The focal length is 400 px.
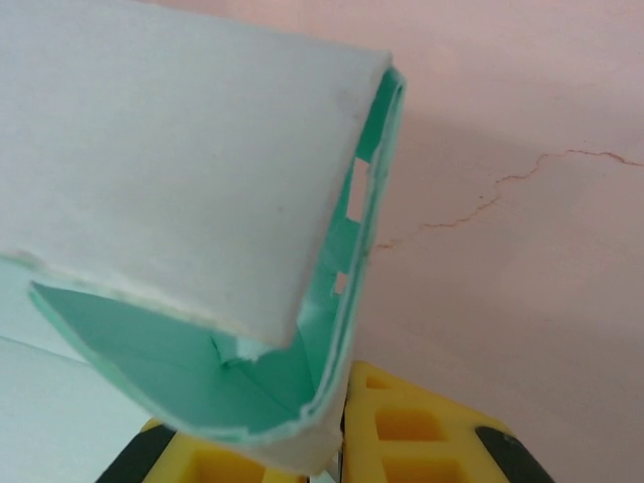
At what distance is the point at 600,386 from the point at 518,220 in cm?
5.9

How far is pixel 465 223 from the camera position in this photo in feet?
0.481

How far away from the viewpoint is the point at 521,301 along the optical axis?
0.439 feet

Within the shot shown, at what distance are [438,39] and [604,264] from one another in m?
0.121

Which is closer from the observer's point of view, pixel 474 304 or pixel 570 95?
pixel 474 304

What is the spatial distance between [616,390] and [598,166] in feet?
0.271

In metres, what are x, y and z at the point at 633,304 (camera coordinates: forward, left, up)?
(0.130, -0.104, -0.021)

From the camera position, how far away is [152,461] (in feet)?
0.180

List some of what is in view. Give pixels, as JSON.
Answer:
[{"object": "paper box", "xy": [181, 151]}]

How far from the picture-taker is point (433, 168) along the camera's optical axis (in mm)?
157

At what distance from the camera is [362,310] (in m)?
0.137

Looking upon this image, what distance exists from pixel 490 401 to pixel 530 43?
0.157m

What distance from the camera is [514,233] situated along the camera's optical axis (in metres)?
0.143

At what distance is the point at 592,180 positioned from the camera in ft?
0.490

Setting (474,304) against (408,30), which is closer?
(474,304)

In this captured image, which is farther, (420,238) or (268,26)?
(268,26)

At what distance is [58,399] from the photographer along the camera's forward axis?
13.2cm

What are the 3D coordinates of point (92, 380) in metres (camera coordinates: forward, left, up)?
(0.134, 0.078, -0.048)
